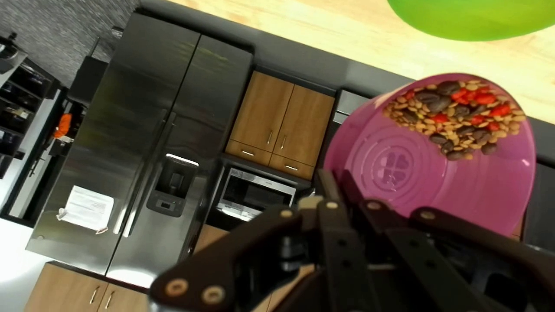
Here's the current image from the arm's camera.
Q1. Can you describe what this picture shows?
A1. A black gripper holds a tilted pinkish-purple bowl of mixed dried beans or nuts beside a wooden surface with a green object on it, with a kitchen-like area with a steel refrigerator and wooden cabinets behind.

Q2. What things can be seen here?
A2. Gripper, bowl, bean-like mix, refrigerator, cabinets, microwave, paper, green object

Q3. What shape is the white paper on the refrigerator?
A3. Roughly rectangular

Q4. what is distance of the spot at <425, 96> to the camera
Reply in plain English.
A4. Looks like 0.17 m.

